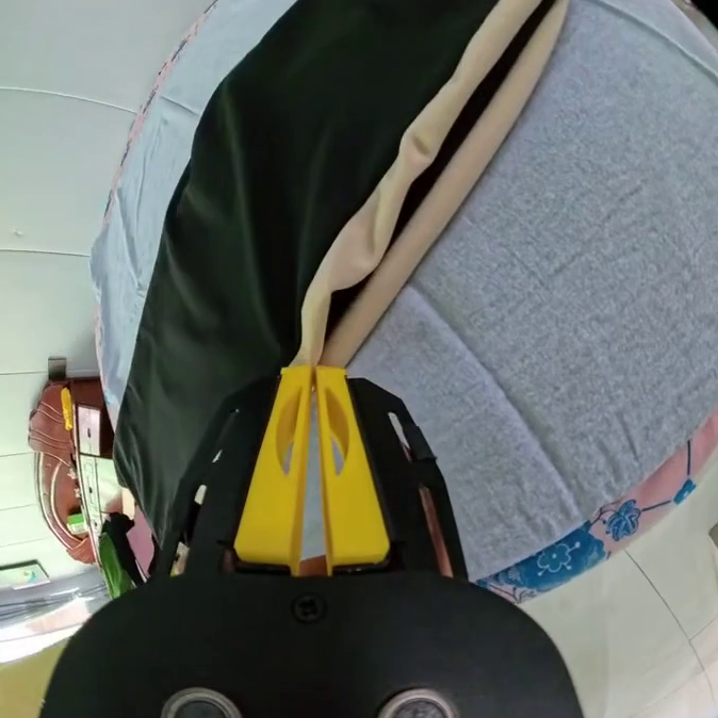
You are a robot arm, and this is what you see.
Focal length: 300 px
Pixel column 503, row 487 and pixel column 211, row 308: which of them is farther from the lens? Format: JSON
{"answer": "pixel column 211, row 308"}
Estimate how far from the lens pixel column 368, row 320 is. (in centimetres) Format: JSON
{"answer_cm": 17.3}
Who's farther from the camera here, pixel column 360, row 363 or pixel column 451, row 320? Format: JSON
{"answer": "pixel column 360, row 363"}
